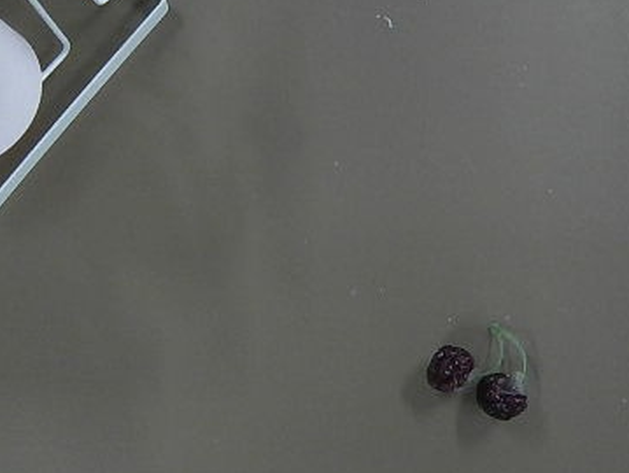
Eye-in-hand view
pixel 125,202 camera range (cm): 45
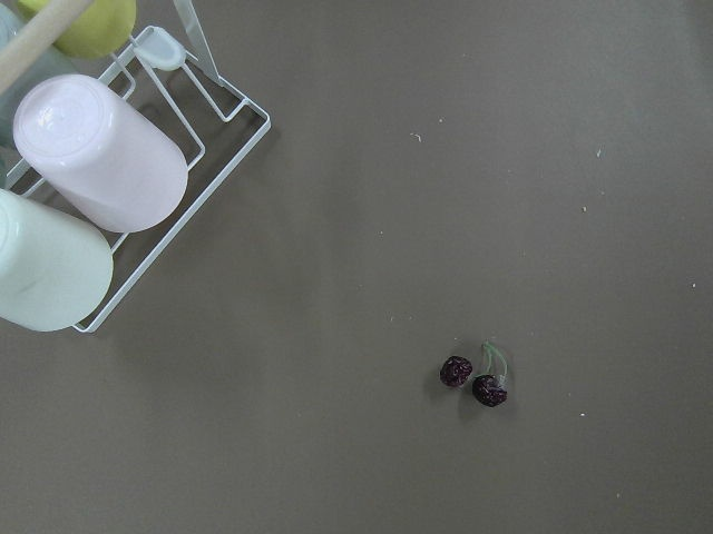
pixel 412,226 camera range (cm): 44
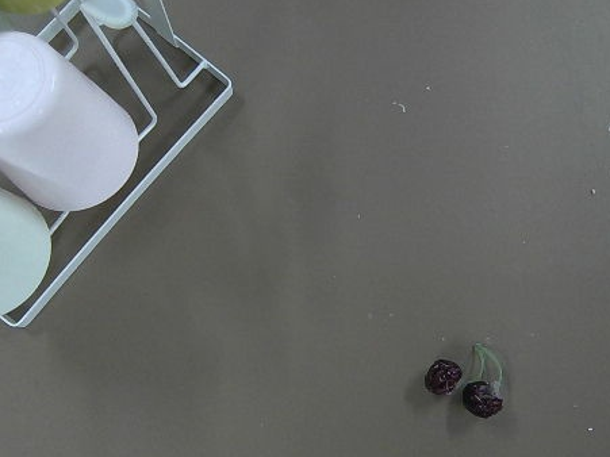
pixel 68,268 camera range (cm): 44
